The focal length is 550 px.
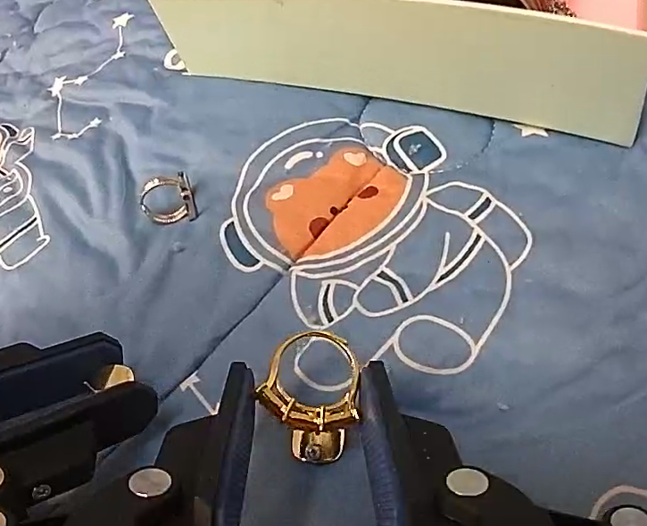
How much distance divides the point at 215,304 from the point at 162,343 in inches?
0.80

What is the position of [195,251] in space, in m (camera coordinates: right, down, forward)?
(-0.042, -0.004, 0.180)

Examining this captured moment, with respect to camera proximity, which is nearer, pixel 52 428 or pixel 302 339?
pixel 52 428

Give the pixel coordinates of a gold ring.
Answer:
[310,417]

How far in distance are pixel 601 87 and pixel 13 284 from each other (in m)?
0.217

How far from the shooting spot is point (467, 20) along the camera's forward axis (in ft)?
0.512

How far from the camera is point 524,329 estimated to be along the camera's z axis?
0.460 feet

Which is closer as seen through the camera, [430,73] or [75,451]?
[75,451]

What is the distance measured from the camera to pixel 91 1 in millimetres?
317

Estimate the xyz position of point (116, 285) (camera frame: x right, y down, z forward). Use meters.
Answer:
(-0.070, 0.008, 0.176)

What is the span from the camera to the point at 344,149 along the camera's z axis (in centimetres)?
19.4

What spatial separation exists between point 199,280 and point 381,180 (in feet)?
0.226

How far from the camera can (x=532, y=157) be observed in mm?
173

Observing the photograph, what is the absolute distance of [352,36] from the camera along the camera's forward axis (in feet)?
0.598

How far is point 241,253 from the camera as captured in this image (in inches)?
6.94

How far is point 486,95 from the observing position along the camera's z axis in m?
0.180

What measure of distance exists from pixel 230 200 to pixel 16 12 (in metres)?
0.315

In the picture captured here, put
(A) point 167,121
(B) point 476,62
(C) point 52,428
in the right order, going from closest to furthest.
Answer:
1. (C) point 52,428
2. (B) point 476,62
3. (A) point 167,121
